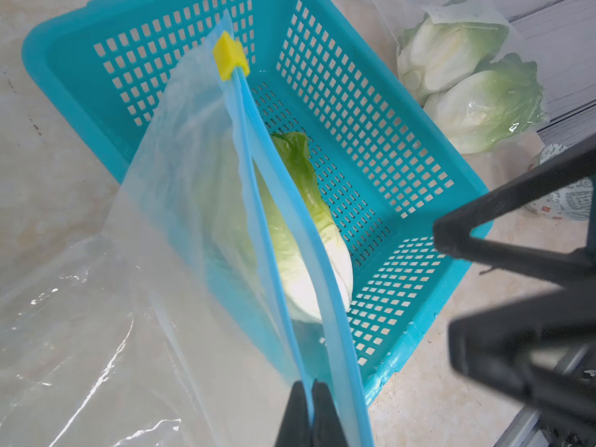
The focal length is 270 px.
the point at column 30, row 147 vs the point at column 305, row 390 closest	the point at column 305, row 390
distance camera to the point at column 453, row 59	349mm
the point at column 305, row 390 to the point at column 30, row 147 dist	342mm
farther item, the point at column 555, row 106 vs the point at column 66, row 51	the point at column 555, row 106
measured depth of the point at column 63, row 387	219mm
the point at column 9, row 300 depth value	227mm
